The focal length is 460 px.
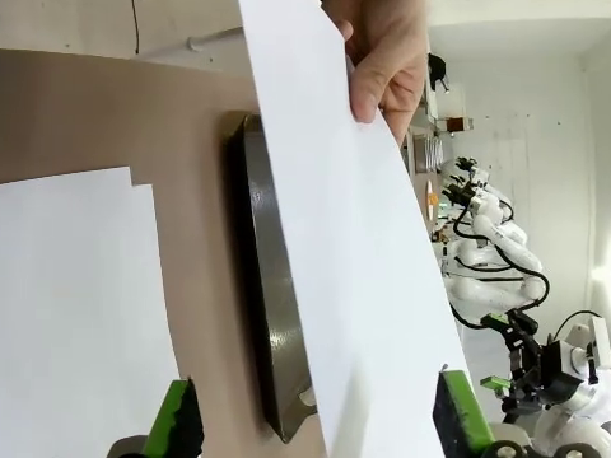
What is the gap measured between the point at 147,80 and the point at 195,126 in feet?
0.254

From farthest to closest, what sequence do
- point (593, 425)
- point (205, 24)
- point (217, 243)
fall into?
point (205, 24)
point (593, 425)
point (217, 243)

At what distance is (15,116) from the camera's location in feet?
0.782

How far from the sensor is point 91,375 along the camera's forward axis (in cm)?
28.5

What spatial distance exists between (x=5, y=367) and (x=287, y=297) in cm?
40.3

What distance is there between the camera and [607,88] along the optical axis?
3.298 m

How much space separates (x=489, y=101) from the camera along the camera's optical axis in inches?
162.87

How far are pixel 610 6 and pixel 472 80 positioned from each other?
162.0 centimetres

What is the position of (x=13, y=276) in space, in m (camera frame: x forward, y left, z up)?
(0.234, 0.174, -0.026)

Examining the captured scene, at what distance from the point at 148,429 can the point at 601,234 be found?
14.886ft

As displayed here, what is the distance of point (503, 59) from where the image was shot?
4.013 metres

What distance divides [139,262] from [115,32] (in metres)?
1.403

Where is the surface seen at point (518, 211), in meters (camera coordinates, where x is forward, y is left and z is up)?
(4.188, -2.093, 0.191)

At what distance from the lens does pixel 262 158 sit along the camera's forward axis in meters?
0.514

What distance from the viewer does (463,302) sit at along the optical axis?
211.1 centimetres

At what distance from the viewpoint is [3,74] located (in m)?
0.227

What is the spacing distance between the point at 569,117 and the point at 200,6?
3580mm

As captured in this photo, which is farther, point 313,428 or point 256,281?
point 313,428

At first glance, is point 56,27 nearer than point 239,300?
No

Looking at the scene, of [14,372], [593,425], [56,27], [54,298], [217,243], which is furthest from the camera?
[56,27]

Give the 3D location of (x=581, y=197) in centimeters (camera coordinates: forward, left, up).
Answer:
(392.1, -267.9, 33.9)

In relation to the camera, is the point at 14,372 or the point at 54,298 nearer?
the point at 14,372

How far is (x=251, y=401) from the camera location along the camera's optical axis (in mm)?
500
